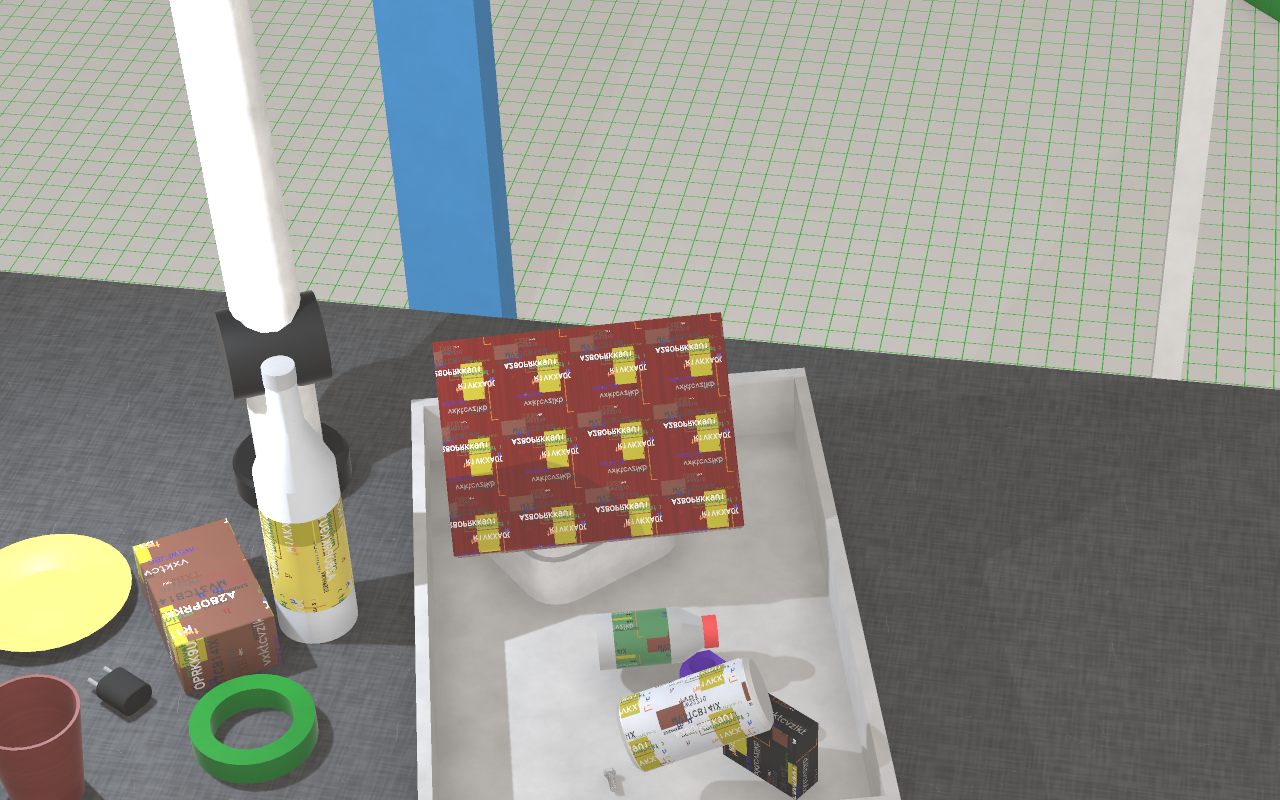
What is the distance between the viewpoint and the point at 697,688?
6.891ft

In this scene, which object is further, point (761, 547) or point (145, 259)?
point (145, 259)

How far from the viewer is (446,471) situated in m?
2.31

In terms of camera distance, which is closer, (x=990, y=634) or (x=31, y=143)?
(x=990, y=634)

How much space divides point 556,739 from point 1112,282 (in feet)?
7.48

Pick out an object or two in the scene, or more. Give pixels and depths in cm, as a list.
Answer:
- plate (58,590): 240.9 cm

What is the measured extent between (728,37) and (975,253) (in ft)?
2.89

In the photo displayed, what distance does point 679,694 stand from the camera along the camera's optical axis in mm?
2103

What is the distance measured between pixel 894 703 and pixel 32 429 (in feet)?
3.20

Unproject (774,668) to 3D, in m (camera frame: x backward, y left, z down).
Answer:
(-2.288, -0.124, 0.247)

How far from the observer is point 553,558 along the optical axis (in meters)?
2.34

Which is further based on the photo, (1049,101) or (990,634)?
(1049,101)

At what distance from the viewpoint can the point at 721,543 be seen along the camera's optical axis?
242.7 cm

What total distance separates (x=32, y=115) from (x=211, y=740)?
2876 mm

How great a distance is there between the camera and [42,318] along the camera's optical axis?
109.18 inches

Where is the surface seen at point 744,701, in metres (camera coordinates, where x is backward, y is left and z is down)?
(-2.085, -0.088, 0.253)

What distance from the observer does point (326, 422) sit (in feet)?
8.55

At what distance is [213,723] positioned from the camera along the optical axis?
88.45 inches
